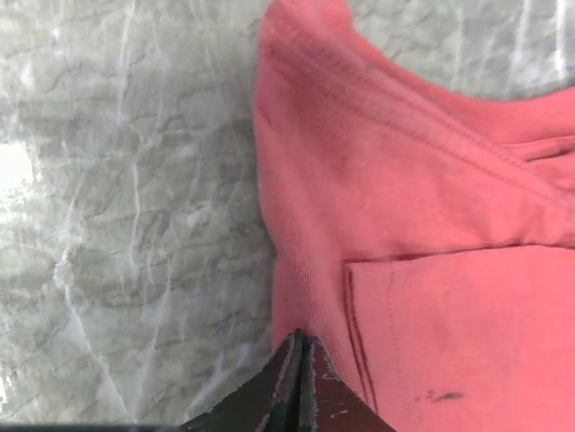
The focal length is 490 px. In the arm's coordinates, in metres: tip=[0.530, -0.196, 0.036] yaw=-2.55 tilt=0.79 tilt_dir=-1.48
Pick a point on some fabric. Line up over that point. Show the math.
Fabric: pixel (488, 256)
Where the gripper would land: (286, 332)
Error right in the image ≈ 0.077 m
Error up in the image ≈ 0.023 m
Image right, in the arm's axes = (cos(yaw), sin(yaw)) = (cos(-2.55), sin(-2.55)) = (-0.830, -0.558)
Image up, in the arm's axes = (-sin(yaw), cos(yaw)) = (0.558, -0.830)
Move = error right × image right + error up × image up = 0.077 × (-0.830, -0.558) + 0.023 × (0.558, -0.830) = (-0.051, -0.062) m
New position = tip + move = (0.530, -0.196) + (-0.051, -0.062) = (0.479, -0.258) m
Length of the move = √((-0.051)² + (-0.062)²) = 0.080 m
Lined up to begin with (within 0.02 m)? 0.080 ≥ 0.02, so no
